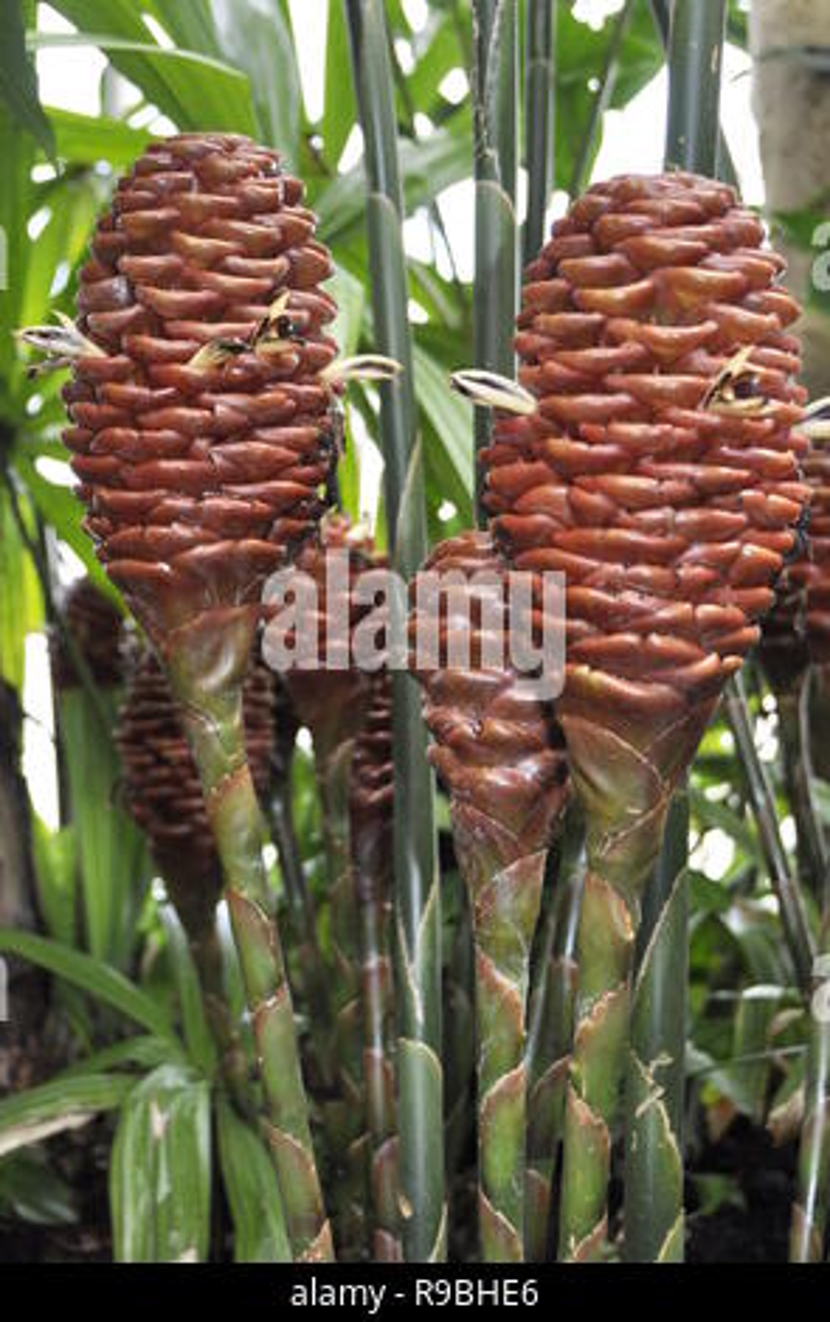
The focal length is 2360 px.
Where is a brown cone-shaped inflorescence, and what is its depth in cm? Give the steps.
Position in the image: (651, 462)
Edges: (640, 811), (662, 175)
Size in pixels = √((662 - 640)² + (811 - 175)²) = 636 px
Actual size ≈ 21.5 cm
Depth = focal length × actual size / size in pixels = 2360 × 21.5 / 636 = 79.8 cm
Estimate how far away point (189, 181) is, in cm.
85.3
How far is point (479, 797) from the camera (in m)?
0.837
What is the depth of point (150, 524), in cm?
85.1
